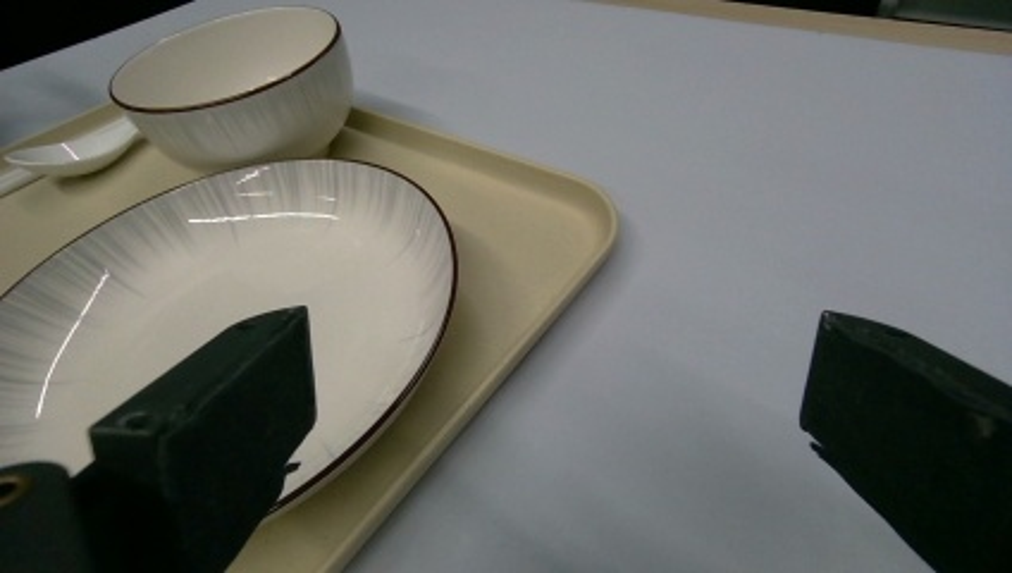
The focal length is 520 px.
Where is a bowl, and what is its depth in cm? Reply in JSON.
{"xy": [208, 82], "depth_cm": 29.6}
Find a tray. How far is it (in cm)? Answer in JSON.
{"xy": [533, 218], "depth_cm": 24.5}
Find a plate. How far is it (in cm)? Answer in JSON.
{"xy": [313, 232], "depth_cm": 25.8}
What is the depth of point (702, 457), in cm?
16.2
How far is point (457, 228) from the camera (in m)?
0.247
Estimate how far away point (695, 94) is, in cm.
30.9
